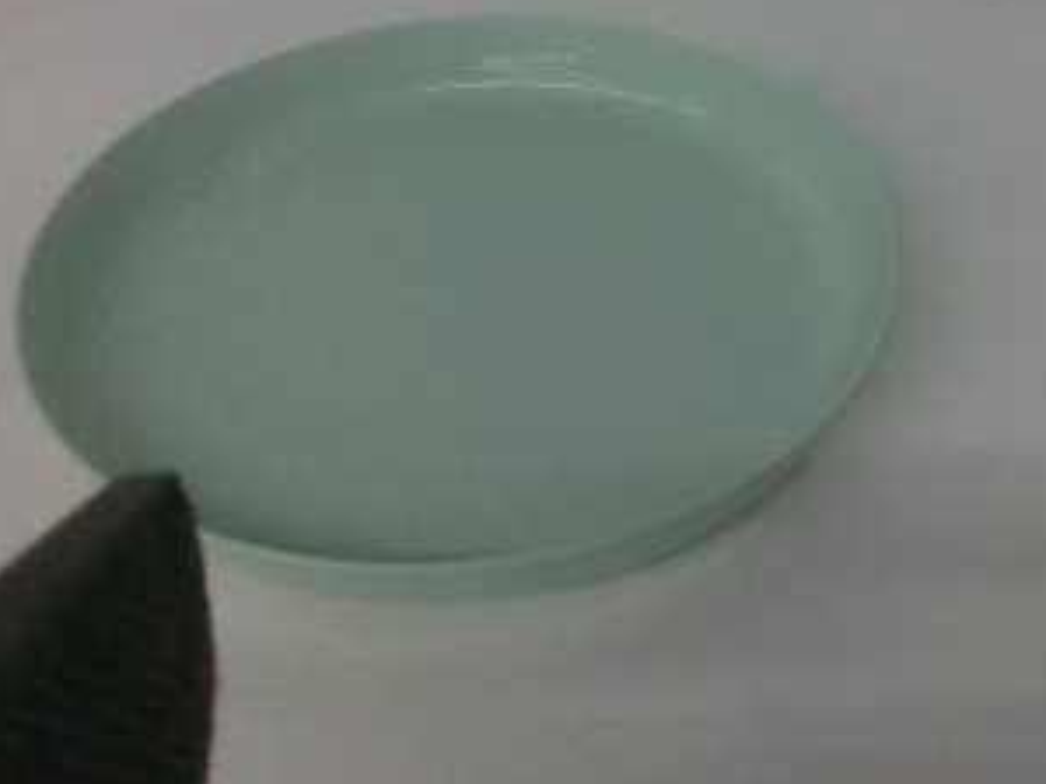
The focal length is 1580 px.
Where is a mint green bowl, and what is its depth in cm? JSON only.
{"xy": [460, 285], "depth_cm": 34.7}
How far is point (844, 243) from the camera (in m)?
0.347
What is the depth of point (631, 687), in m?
0.260
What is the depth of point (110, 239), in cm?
35.4
